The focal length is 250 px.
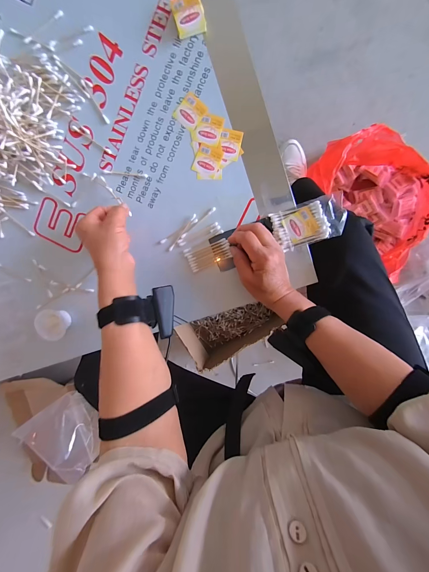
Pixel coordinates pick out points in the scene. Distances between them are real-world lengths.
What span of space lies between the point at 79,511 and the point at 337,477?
0.684ft

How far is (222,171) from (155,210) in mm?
124

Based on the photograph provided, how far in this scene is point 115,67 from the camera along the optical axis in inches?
14.90

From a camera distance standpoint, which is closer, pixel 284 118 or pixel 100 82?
pixel 100 82

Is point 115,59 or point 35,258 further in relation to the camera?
point 35,258

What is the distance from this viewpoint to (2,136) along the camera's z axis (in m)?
0.37

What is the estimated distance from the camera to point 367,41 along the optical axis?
69.5 centimetres

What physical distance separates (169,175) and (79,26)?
0.25m

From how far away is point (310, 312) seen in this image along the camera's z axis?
33.9 centimetres

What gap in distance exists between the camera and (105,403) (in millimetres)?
285

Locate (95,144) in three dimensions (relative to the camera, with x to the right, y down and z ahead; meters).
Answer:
(-0.191, -0.229, 0.402)

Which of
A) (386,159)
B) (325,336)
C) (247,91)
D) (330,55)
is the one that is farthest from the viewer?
(330,55)

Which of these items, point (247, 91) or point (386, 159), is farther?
point (386, 159)

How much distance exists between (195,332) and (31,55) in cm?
75.8

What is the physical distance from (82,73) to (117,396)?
0.47 metres

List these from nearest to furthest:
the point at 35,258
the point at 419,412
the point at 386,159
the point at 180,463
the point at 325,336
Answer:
1. the point at 419,412
2. the point at 180,463
3. the point at 325,336
4. the point at 35,258
5. the point at 386,159

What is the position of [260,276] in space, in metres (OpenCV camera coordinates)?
(0.065, -0.015, 0.348)

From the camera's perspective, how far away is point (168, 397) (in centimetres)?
31.0

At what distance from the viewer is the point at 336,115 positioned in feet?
2.47

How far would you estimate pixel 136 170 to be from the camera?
0.40m

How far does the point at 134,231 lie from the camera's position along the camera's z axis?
415 mm

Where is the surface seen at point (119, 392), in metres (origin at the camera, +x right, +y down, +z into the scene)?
(-0.103, 0.115, 0.282)

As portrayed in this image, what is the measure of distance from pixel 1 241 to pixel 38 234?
0.235ft
